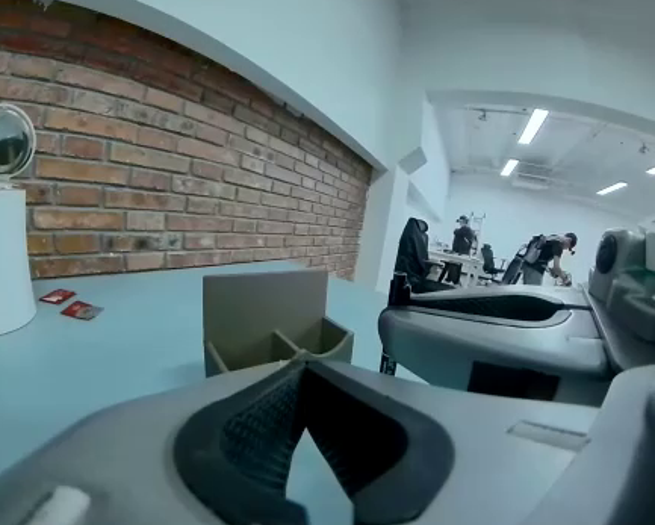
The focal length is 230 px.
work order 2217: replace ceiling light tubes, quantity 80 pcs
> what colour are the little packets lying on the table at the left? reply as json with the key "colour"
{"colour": "red"}
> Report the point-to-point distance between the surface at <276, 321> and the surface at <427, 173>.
116.5 in
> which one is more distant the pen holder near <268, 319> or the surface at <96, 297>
the surface at <96, 297>
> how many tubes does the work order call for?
80 pcs
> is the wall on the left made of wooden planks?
no, it's brick
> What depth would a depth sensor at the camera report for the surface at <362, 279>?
69.4 in
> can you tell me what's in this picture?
a wide-angle view from a gripper over a pale blue table with a divided organiser box on it, a brick wall to the left, and people working in a bright white room in the background.
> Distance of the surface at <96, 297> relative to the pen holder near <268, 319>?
16.1 in
